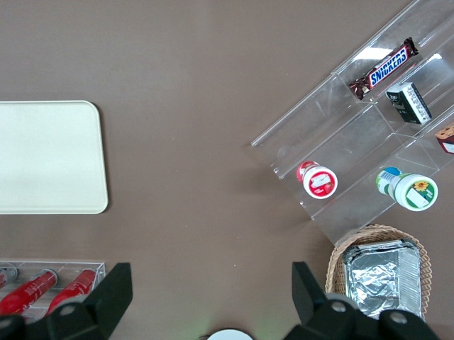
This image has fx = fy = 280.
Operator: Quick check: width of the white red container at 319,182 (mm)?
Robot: 47 millimeters
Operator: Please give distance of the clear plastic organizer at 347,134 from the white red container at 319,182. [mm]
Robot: 232 millimeters
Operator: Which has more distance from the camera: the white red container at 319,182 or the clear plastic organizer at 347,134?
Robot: the clear plastic organizer
